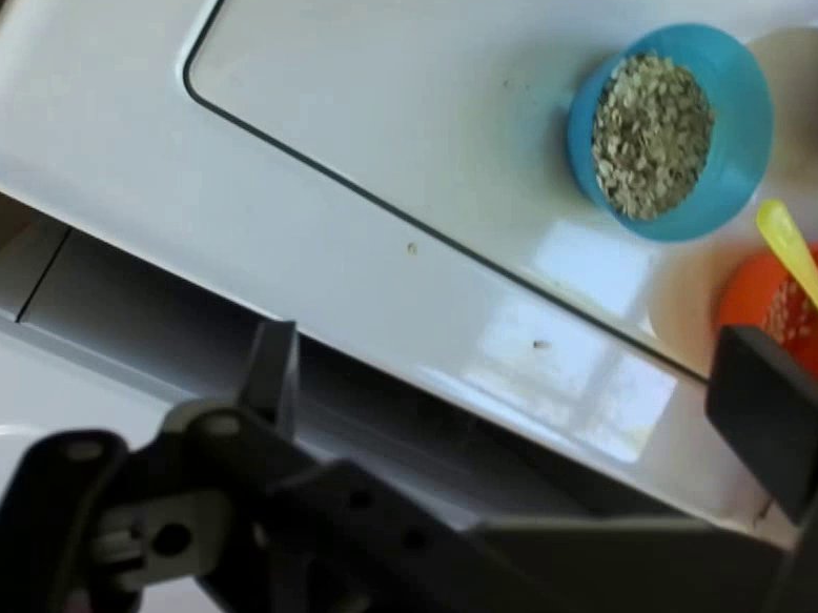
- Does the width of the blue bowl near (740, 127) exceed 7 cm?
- yes
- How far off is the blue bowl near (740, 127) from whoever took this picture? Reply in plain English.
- The blue bowl near (740, 127) has a depth from the camera of 45.6 cm.
